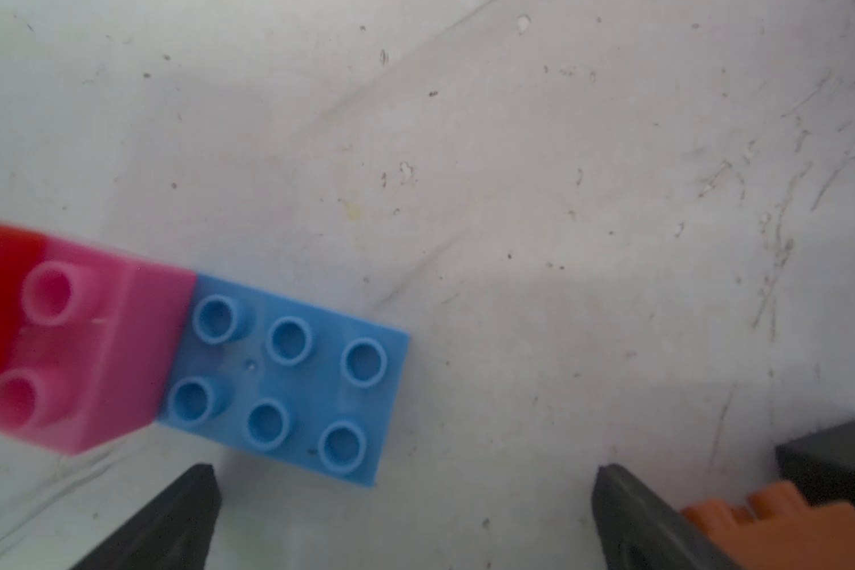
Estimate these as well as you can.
To reach the blue brick at (291, 399) from the image centre, should the gripper move towards or away from the image's right edge? Return JSON.
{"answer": "away from"}
Rotate the picture 270 degrees clockwise. Does the blue brick at (291, 399) end up above or below the pink brick at (79, 390)? Return JSON.
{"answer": "above"}
If a crop mistakenly cut the pink brick at (79, 390) out of the photo, which half was removed, left or right? Return JSON.
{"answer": "left"}
